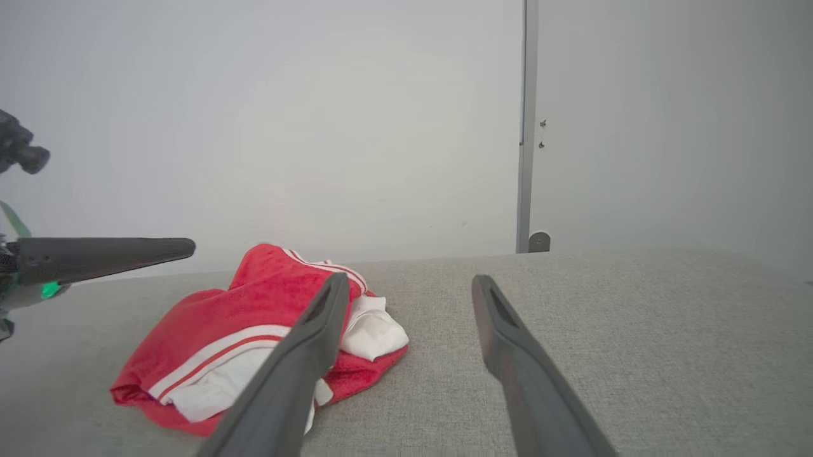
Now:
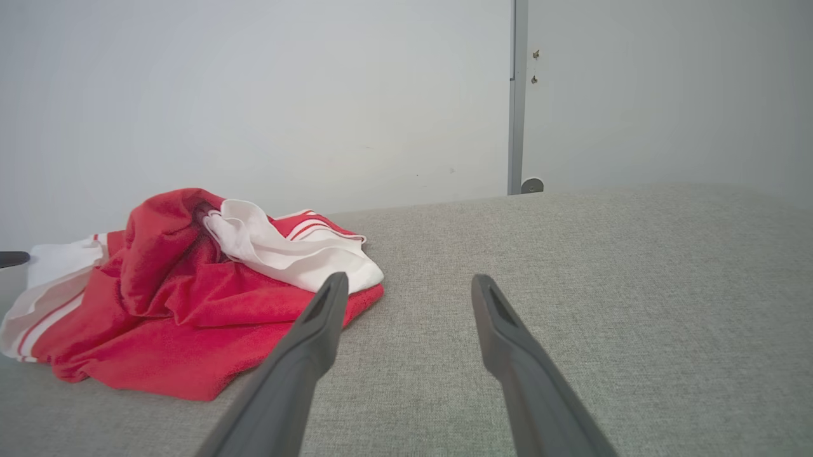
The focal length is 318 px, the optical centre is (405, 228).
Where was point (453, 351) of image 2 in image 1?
[473, 410]
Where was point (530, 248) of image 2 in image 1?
[540, 312]
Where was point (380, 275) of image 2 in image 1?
[405, 338]
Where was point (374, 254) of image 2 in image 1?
[397, 310]
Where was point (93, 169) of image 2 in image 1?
[127, 206]
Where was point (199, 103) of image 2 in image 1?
[234, 153]
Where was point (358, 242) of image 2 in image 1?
[382, 302]
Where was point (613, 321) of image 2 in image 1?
[616, 387]
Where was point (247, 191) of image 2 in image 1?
[269, 234]
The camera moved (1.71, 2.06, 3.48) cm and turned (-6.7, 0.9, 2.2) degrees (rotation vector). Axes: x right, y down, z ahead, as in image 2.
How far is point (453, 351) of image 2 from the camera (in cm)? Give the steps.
In image 1: (473, 410)
Lens distortion: small
Without the rotation = (473, 410) rotated by (6.7, -0.9, -2.2) degrees = (470, 361)
Shift in x = 470 - 453 = 17 px
Pixels from centre = 470 - 405 = 65 px
Depth = (focal length * move right - pixels from centre * move ahead) / shift = (318 * 1.71 - 65 * 3.48) / 17 = (543.78 - 226.2) / 17 = 317.58 / 17 = 18.7 cm
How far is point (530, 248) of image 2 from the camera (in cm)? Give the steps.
In image 1: (540, 312)
Lens distortion: small
Without the rotation = (540, 312) rotated by (6.7, -0.9, -2.2) degrees = (534, 268)
Shift in y = 268 - 248 = 20 px
Pixels from centre = 268 - 228 = 40 px
Depth = (focal length * move down - pixels from centre * move ahead) / shift = (318 * 2.06 - 40 * 3.48) / 20 = (655.08 - 139.2) / 20 = 515.88 / 20 = 25.8 cm
